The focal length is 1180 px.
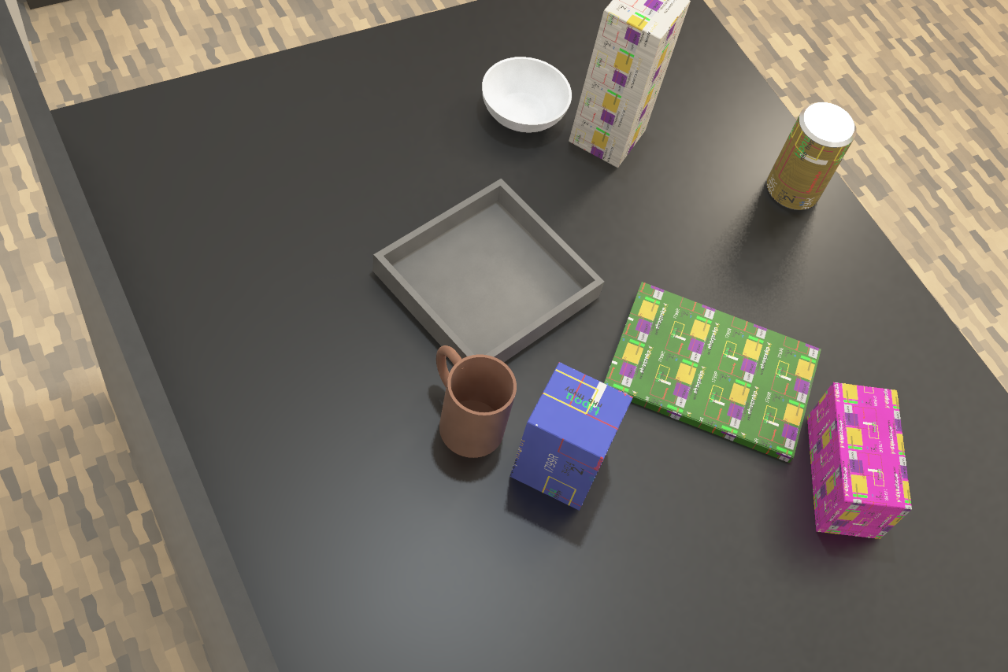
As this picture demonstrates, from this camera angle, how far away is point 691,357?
4.130ft

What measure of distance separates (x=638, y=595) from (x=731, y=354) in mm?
293

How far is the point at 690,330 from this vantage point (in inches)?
50.28

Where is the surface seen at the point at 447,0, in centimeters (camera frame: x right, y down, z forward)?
(-11.8, -70.3, 246.9)

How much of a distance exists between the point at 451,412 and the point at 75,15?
159.1 centimetres

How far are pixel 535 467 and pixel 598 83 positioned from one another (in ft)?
1.487

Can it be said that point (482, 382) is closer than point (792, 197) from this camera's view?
Yes

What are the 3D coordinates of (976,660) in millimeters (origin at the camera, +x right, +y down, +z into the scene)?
(455, 313, 1135)

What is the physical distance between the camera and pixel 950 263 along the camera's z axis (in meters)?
2.276

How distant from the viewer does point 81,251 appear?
105.1 cm

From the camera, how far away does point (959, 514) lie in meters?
1.216

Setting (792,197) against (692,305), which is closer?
(692,305)

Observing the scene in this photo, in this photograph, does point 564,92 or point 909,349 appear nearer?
point 909,349

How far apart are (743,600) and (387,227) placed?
1.797 feet

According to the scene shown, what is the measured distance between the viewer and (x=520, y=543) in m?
1.136

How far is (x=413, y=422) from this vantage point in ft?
3.902

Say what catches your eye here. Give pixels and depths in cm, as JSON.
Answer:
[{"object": "box", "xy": [568, 435], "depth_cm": 106.9}]

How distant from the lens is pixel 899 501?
112.7 cm
